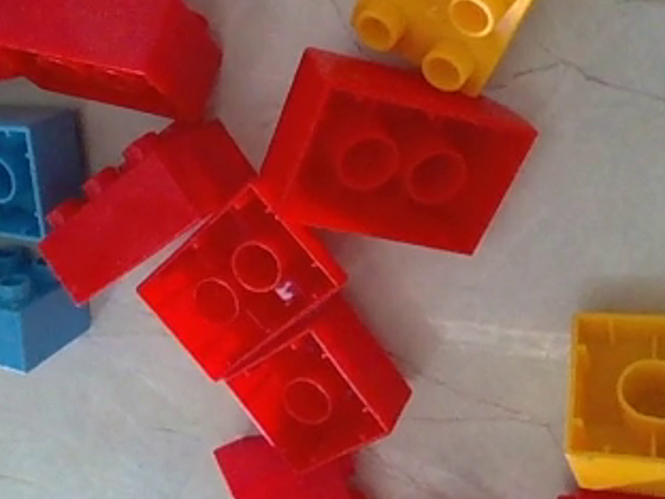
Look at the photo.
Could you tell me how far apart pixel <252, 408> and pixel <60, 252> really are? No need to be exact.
approx. 6 cm
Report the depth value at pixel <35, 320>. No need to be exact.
approx. 22 cm
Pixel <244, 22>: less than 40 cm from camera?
yes
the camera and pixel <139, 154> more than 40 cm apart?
no
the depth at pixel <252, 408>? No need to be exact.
approx. 21 cm
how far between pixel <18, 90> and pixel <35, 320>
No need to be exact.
approx. 7 cm
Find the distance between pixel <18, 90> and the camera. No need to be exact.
approx. 23 cm
